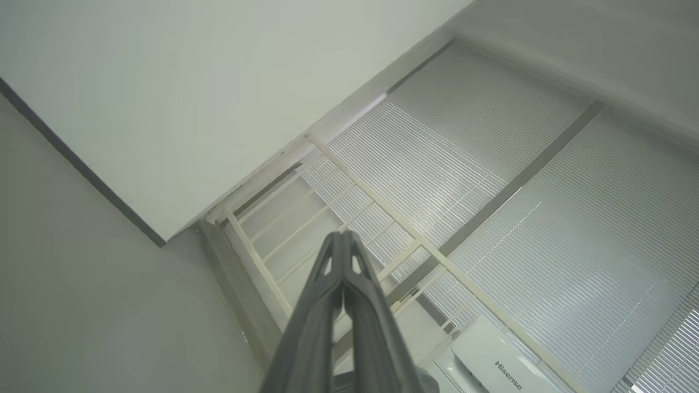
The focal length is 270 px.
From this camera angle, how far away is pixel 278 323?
1290 millimetres

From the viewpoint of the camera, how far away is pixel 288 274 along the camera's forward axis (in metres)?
1.302

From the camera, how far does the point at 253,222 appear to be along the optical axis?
1.503m

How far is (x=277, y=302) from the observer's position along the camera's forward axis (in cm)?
131.0

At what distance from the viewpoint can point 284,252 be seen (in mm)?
1369

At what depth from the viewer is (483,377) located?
0.437m

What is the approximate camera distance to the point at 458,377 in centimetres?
44.9

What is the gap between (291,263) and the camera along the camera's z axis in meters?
1.333

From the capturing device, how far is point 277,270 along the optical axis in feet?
4.394
